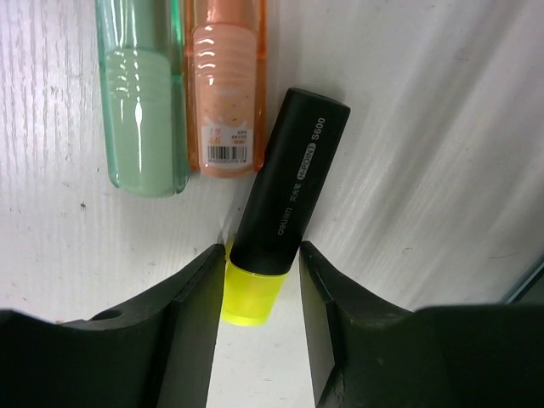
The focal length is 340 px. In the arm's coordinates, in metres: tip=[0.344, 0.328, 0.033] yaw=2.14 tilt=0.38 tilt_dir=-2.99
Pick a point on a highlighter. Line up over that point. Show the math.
Highlighter: pixel (310, 122)
Going straight down, the gripper lands at: (261, 249)
Error right in the picture: about 0.018 m
Error up in the picture: about 0.058 m
Picture right, in the arm's axes = (cos(yaw), sin(yaw)) = (cos(2.14), sin(2.14)) = (-0.539, 0.842)
Picture up, in the arm's axes = (-sin(yaw), cos(yaw)) = (-0.842, -0.539)
Move = error right * picture right + error up * picture up = 0.018 * (-0.539, 0.842) + 0.058 * (-0.842, -0.539) = (-0.059, -0.016) m
Goal = tip + move = (0.344, 0.328) + (-0.059, -0.016) = (0.285, 0.312) m
Length of the move = sqrt((-0.059)^2 + (-0.016)^2) = 0.061 m
Lined up before the move (within 0.02 m)? 0.061 >= 0.02, so no
